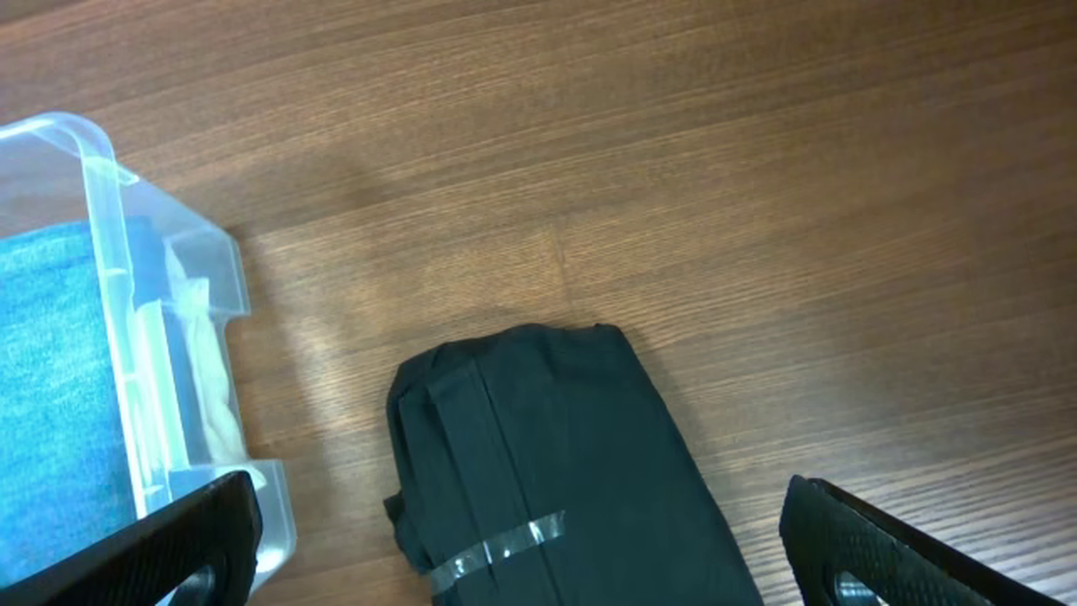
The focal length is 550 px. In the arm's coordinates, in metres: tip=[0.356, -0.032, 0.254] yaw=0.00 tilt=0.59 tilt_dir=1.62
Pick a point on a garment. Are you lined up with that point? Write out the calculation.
Garment: at (532, 430)
Where the gripper would land: (548, 423)
Gap right in the image ≈ -0.009 m
Gap up in the image ≈ -0.004 m
Image right, in the arm's axes = (cos(yaw), sin(yaw)) = (cos(0.00), sin(0.00)) = (1.000, 0.000)
Image up, in the arm's axes = (-sin(yaw), cos(yaw)) = (0.000, 1.000)
Move = gap right * image right + gap up * image up = -0.009 * (1.000, 0.000) + (-0.004) * (0.000, 1.000) = (-0.009, -0.004) m
New position = tip + move = (0.356, -0.032) + (-0.009, -0.004) = (0.347, -0.036) m
Distance to move = sqrt((-0.009)^2 + (-0.004)^2) = 0.010 m
Lined up (within 0.02 m)? 0.010 < 0.02, so yes
